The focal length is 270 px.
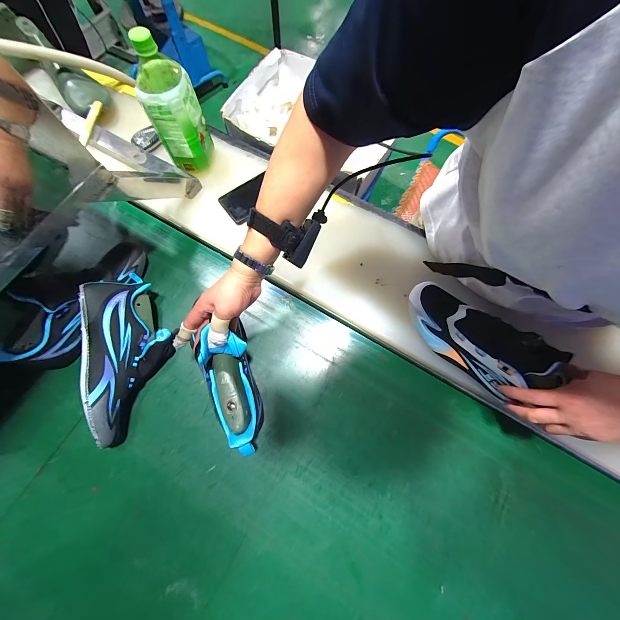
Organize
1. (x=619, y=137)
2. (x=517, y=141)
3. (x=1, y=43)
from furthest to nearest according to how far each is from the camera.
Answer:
1. (x=1, y=43)
2. (x=517, y=141)
3. (x=619, y=137)

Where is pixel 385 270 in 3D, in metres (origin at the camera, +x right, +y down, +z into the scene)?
(0.144, -0.076, 0.520)

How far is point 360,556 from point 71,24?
2008 mm

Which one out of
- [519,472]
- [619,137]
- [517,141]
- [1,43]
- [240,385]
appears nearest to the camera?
[619,137]

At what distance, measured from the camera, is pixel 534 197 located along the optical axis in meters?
0.196

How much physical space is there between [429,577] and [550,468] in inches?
11.00

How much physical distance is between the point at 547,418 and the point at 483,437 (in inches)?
5.61

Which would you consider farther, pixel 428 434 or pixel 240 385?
pixel 428 434

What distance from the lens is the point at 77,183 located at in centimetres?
37.2

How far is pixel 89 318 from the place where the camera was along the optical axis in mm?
438

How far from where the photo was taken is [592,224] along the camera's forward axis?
0.176m

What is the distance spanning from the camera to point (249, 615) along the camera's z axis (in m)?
0.405

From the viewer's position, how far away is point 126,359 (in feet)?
1.503

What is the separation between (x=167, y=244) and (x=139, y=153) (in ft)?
0.645

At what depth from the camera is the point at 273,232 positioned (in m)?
0.341

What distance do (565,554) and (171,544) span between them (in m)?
0.636

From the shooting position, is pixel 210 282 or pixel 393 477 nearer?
pixel 393 477

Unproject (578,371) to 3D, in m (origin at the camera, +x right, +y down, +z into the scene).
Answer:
(0.359, 0.083, 0.362)

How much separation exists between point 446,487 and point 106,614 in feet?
1.848

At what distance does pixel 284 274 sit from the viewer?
0.511 m

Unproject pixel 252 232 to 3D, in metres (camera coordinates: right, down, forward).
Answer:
(-0.074, -0.099, 0.346)

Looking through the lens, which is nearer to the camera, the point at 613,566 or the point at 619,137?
the point at 619,137

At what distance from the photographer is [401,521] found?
1.453 ft
